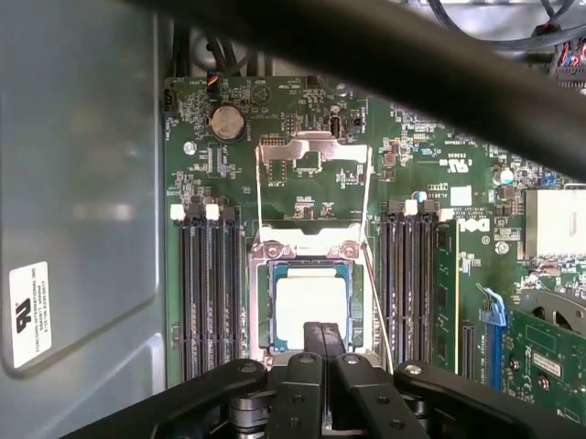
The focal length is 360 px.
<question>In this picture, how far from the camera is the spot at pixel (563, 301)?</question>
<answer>Relative to the camera, the spot at pixel (563, 301) sits at a depth of 6.8 inches.</answer>
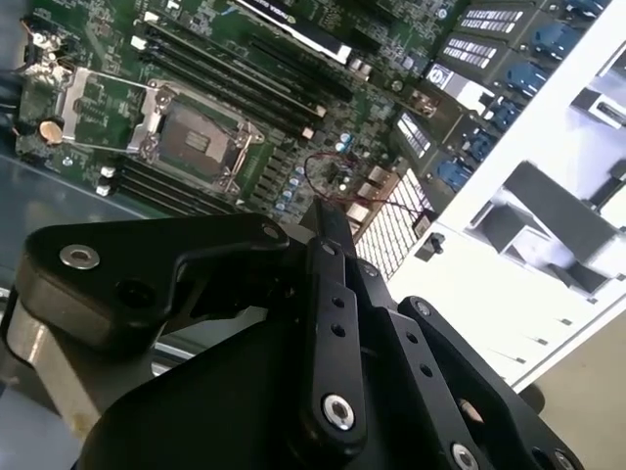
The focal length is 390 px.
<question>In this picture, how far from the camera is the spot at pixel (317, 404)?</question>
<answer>Relative to the camera, the spot at pixel (317, 404) sits at a depth of 2.4 inches.</answer>
